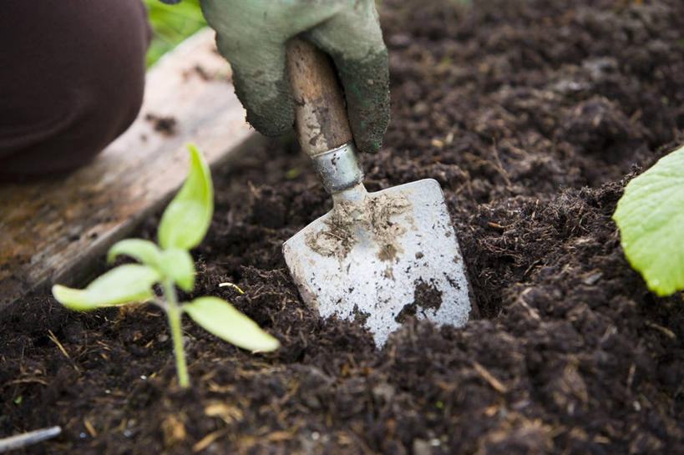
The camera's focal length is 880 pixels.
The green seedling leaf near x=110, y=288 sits 368mm from the camera.
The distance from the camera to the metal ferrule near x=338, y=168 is 474mm.
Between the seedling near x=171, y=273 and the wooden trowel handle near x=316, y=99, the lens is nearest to the seedling.
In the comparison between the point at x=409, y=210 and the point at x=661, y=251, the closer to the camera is the point at x=661, y=251.
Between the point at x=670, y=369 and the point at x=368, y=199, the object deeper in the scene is the point at x=368, y=199.
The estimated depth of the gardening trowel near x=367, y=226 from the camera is 486mm.
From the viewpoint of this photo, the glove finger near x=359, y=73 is 454mm away.
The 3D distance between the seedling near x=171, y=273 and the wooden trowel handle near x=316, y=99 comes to 140mm.
